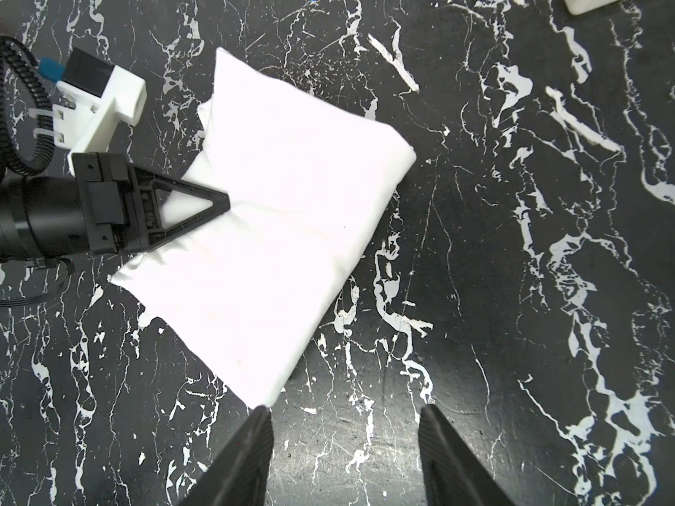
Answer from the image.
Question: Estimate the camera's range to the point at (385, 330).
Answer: Estimated at 9.4 in.

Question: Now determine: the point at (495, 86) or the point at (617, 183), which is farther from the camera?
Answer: The point at (495, 86) is further.

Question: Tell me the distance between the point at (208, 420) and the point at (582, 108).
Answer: ~16.2 in

